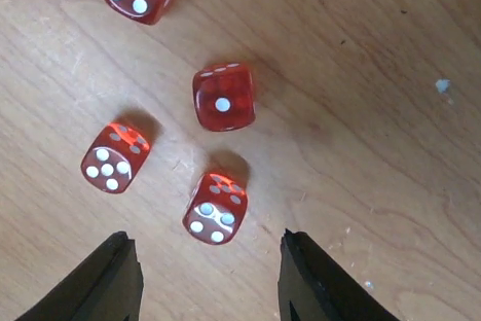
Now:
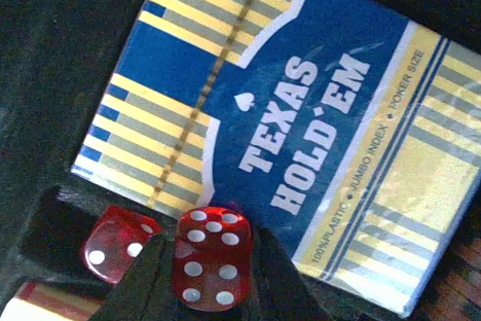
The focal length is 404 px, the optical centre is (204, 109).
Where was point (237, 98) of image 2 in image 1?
out of view
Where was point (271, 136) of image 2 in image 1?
out of view
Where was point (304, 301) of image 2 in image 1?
on the gripper
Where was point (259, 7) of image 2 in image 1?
out of view
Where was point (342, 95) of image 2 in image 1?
out of view
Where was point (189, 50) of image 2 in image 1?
out of view
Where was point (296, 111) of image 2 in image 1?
out of view
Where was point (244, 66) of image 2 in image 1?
out of view
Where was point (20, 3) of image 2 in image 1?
out of view
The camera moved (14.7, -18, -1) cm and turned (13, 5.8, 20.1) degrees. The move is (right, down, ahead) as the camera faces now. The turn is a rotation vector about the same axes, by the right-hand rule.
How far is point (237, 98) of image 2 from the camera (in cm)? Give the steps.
Same point in image 1: out of view, so can't triangulate
Depth ≈ 9.2 cm
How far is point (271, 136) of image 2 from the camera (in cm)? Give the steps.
Same point in image 1: out of view, so can't triangulate
Depth ≈ 9.3 cm
